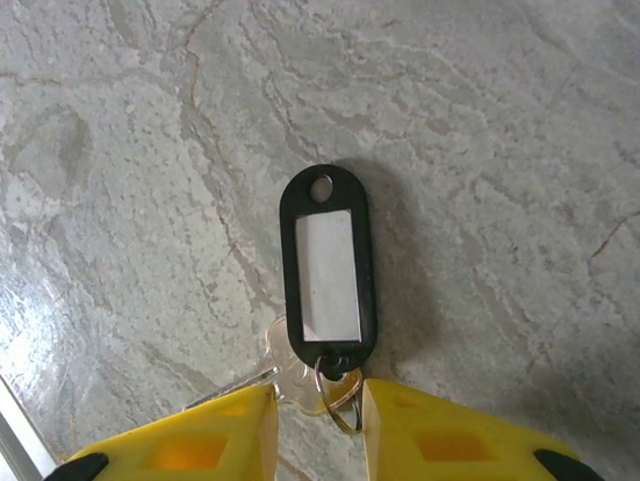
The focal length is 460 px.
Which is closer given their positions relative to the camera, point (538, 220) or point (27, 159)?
point (538, 220)

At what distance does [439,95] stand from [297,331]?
0.063 meters

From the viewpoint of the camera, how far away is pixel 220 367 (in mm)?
120

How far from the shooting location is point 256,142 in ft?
0.381

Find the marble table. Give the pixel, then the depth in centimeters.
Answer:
[500,128], 9.5 centimeters

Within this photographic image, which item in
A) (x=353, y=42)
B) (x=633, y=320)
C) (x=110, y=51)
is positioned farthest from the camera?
(x=110, y=51)

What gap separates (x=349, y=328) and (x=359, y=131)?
1.82 inches

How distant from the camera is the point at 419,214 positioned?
101 millimetres

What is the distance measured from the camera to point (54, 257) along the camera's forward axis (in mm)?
143

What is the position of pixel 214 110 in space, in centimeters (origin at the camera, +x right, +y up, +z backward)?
(-2.8, 3.5, -12.1)

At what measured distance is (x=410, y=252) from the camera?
0.102 meters

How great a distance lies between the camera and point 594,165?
89mm

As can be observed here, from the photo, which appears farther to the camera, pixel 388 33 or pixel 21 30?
pixel 21 30

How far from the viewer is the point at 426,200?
10.1cm

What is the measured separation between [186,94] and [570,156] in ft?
0.316

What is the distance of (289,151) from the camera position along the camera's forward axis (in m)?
0.113

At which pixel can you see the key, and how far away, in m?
[325,265], 0.109 m

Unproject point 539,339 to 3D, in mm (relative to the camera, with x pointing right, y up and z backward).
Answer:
(45, -20, -92)

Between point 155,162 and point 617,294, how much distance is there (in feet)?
0.383
